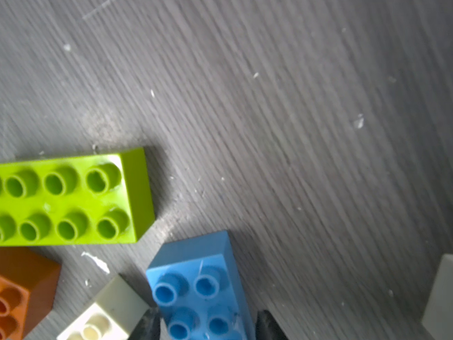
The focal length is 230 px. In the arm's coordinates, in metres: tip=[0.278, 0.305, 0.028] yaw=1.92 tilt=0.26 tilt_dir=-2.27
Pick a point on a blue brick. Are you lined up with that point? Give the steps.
Blue brick: at (193, 279)
Spot straight below the gripper: (231, 322)
Gap right in the image ≈ -0.013 m
Gap up in the image ≈ 0.023 m
Image right, in the arm's axes = (cos(yaw), sin(yaw)) = (cos(1.92), sin(1.92)) = (-0.342, 0.940)
Image up, in the arm's axes = (-sin(yaw), cos(yaw)) = (-0.940, -0.342)
Move = gap right · image right + gap up · image up = -0.013 · (-0.342, 0.940) + 0.023 · (-0.940, -0.342) = (-0.017, -0.020) m
Target = tip + move = (0.278, 0.305) + (-0.017, -0.020) = (0.261, 0.285) m
Distance to move = √((-0.017)² + (-0.020)²) = 0.026 m
Lined up (within 0.02 m)? 0.026 ≥ 0.02, so no
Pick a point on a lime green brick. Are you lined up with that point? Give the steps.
Lime green brick: at (74, 199)
Spot straight below the gripper: (231, 322)
Gap right in the image ≈ -0.056 m
Gap up in the image ≈ 0.049 m
Image right, in the arm's axes = (cos(yaw), sin(yaw)) = (cos(1.92), sin(1.92)) = (-0.342, 0.940)
Image up, in the arm's axes = (-sin(yaw), cos(yaw)) = (-0.940, -0.342)
Move = gap right · image right + gap up · image up = -0.056 · (-0.342, 0.940) + 0.049 · (-0.940, -0.342) = (-0.027, -0.069) m
Target = tip + move = (0.278, 0.305) + (-0.027, -0.069) = (0.251, 0.236) m
Distance to move = √((-0.027)² + (-0.069)²) = 0.074 m
Lined up (within 0.02 m)? 0.074 ≥ 0.02, so no
